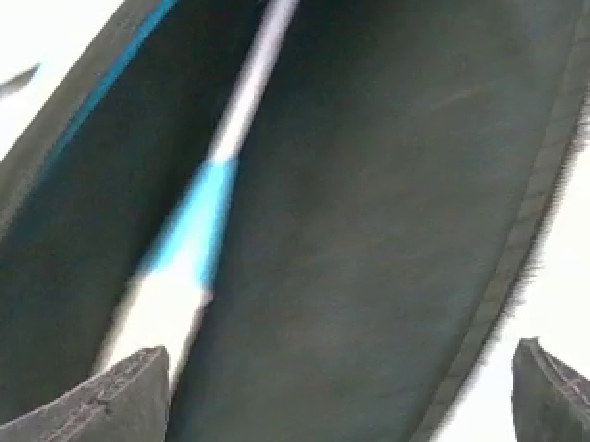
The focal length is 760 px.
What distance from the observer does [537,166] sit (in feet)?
0.97

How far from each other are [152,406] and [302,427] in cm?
16.7

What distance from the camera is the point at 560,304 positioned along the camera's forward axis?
0.30m

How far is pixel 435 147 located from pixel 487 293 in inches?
2.45

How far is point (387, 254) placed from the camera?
299mm

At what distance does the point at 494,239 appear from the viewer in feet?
0.96

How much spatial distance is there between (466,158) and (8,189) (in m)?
0.19

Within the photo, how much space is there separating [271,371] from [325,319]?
0.03 m

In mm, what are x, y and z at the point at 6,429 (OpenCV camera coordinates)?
(-38, 28, 101)

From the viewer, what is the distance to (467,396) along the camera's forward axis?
1.023 ft

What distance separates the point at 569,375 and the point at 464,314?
17.0 cm

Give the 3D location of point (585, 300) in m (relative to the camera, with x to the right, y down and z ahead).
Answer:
(0.118, 0.033, 0.299)

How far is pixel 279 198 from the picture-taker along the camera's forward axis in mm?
311

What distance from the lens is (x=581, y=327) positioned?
29.7 cm

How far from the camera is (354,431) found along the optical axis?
28.9 centimetres

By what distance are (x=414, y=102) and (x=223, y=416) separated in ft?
0.49

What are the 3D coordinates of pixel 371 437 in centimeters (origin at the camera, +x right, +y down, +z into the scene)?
(3.0, 8.4, 28.7)

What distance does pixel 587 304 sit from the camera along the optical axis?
0.30 metres
